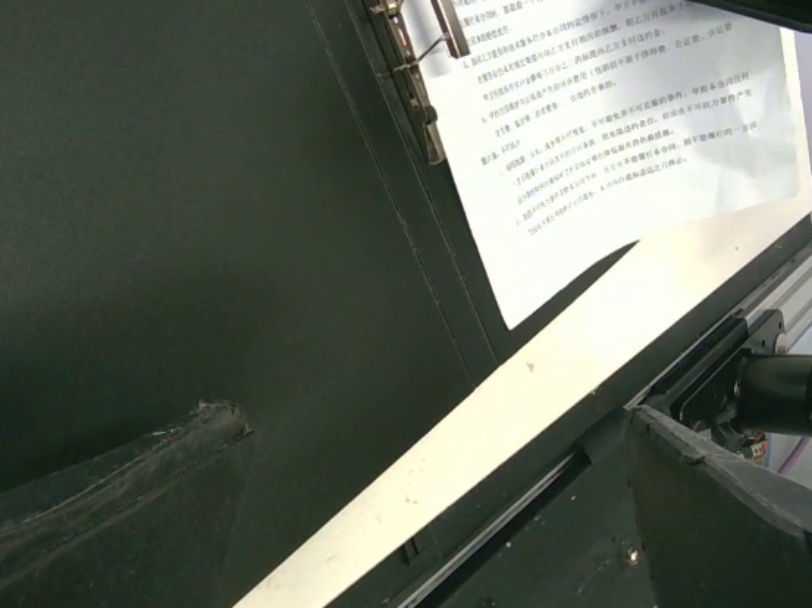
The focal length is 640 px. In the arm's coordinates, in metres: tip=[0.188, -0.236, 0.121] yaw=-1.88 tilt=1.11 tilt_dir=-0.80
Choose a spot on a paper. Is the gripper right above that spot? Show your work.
Paper: pixel (611, 105)
Going straight down, the gripper lands at: (230, 395)
Offset right in the image: about 0.230 m
Offset up in the image: about 0.169 m
Image right, in the arm's axes = (cos(yaw), sin(yaw)) = (cos(-1.88), sin(-1.88)) = (-0.304, -0.953)
Image up, in the arm's axes = (-sin(yaw), cos(yaw)) = (0.953, -0.304)
Move = offset right * image right + offset up * image up = 0.230 * (-0.304, -0.953) + 0.169 * (0.953, -0.304) = (0.091, -0.271) m
New position = tip + move = (0.188, -0.236) + (0.091, -0.271) = (0.279, -0.507) m
Distance to move = sqrt(0.091^2 + (-0.271)^2) = 0.286 m
Lined up (within 0.02 m)? 0.286 >= 0.02, so no
